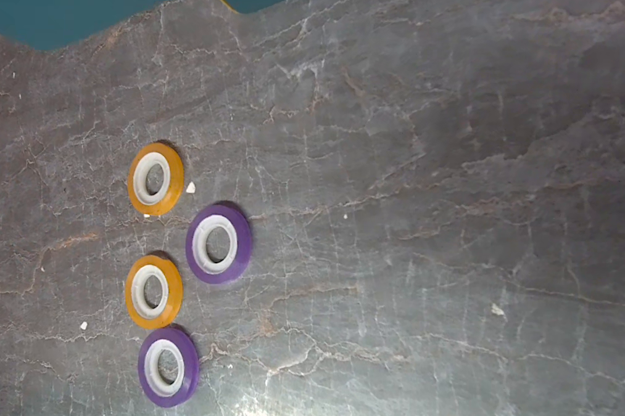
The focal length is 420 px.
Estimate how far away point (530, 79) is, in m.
0.21
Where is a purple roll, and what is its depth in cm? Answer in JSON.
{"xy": [224, 217], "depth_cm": 29.7}
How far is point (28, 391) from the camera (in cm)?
40.8
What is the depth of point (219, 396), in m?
0.30
